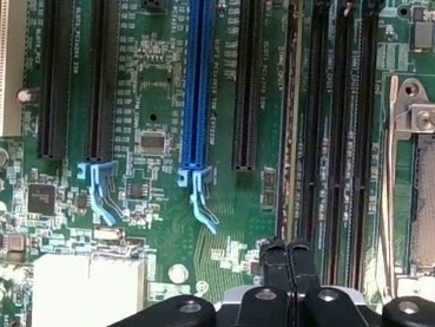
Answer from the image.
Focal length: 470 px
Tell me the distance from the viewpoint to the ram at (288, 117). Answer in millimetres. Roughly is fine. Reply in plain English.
It's roughly 189 mm from the lens.

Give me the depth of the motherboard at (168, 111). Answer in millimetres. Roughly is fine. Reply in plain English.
Maybe 197 mm.

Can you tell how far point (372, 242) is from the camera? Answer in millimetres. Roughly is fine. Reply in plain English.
The depth is 189 mm.

